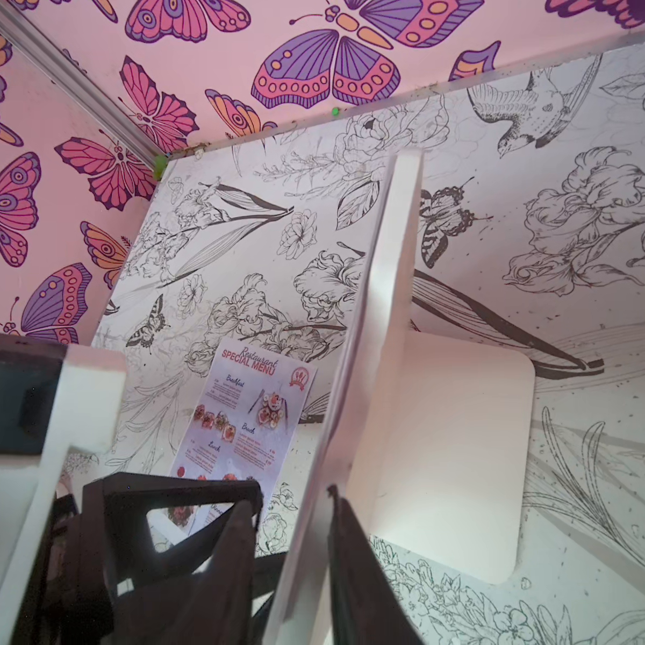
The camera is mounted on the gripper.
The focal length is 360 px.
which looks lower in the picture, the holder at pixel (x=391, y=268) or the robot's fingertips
The robot's fingertips.
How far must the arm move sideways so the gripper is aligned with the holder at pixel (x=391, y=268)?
Right by 31 mm.
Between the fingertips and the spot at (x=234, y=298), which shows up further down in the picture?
The fingertips.
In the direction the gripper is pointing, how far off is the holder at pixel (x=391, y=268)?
Approx. 45 mm.
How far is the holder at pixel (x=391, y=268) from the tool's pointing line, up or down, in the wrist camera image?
Up by 50 mm.
